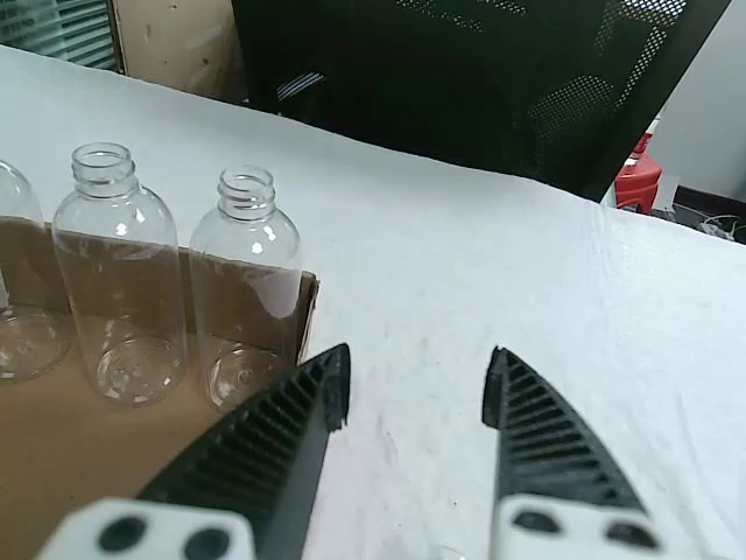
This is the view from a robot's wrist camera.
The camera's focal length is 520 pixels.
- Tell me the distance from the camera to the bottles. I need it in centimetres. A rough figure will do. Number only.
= 19
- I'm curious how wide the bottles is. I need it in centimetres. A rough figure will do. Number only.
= 4
